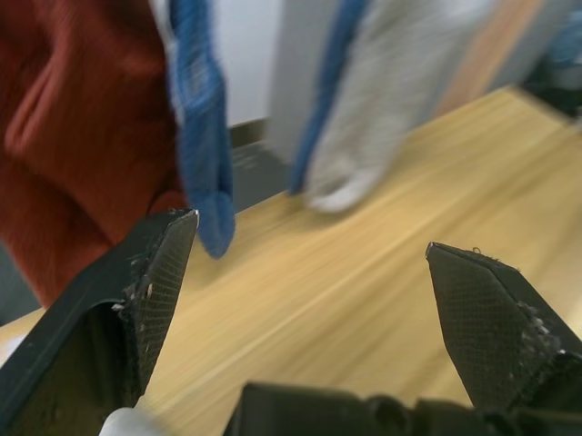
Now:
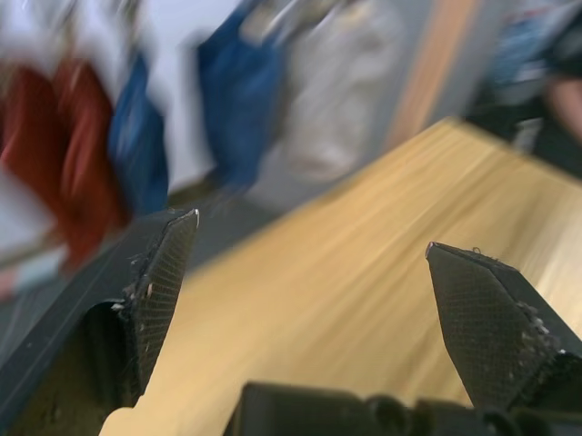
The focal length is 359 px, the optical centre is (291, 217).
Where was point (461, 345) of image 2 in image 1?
on the gripper
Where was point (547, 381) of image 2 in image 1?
on the gripper
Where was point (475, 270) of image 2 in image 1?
on the gripper
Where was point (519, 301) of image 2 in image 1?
on the gripper
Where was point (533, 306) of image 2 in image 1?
on the gripper
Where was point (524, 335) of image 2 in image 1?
on the gripper
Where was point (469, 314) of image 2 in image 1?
on the gripper
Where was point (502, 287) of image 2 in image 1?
on the gripper
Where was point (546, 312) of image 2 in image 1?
on the gripper
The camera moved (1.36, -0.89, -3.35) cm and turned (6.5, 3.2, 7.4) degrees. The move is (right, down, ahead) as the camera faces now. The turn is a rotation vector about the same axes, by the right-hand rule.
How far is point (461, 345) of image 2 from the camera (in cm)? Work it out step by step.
Same point in image 1: it moves with the camera, so can't triangulate
Depth ~ 8.8 cm
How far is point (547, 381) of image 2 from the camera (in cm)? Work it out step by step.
Same point in image 1: it moves with the camera, so can't triangulate
Depth ~ 6.3 cm
